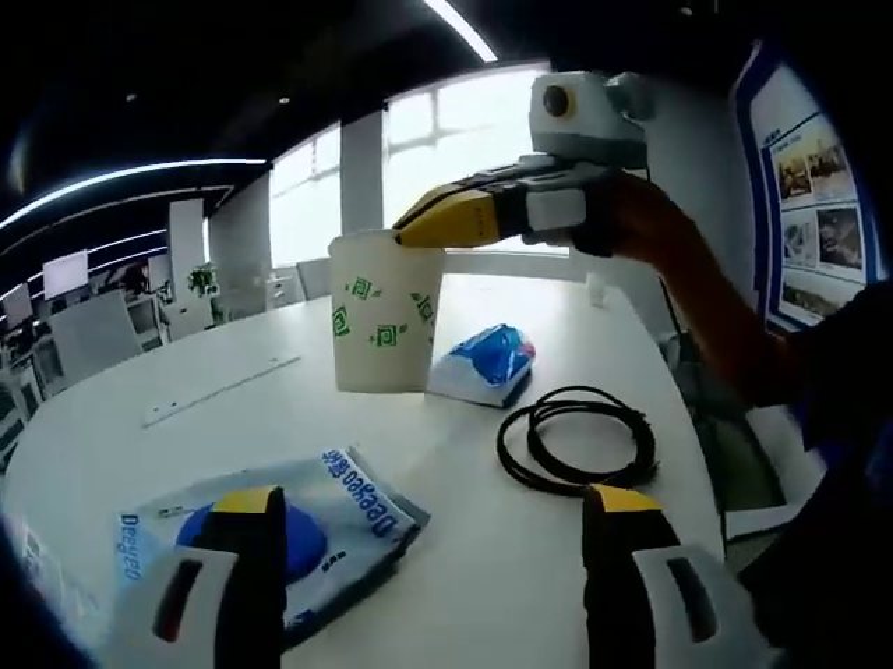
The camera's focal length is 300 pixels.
the paper cup at 385,282 span across: 5.5 cm.
longest side of the paper cup at 385,282: 8.2 cm.
